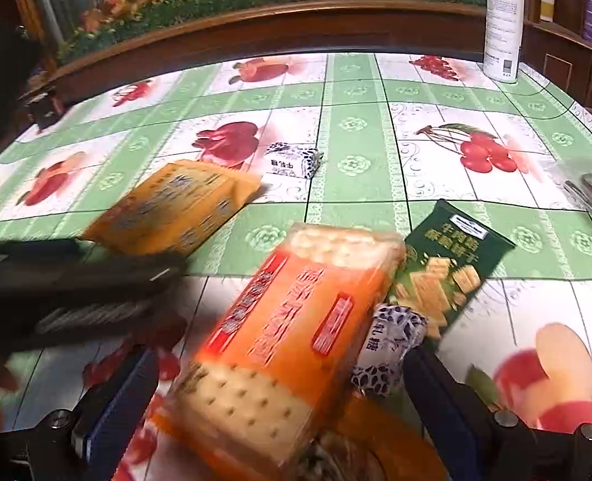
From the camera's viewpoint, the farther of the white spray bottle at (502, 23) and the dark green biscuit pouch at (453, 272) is the white spray bottle.
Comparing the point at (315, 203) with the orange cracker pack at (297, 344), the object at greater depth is the point at (315, 203).
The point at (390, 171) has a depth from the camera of 21.5 centimetres.
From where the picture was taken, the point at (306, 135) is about 26.0 centimetres away.
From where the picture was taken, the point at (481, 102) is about 28.1 centimetres away.
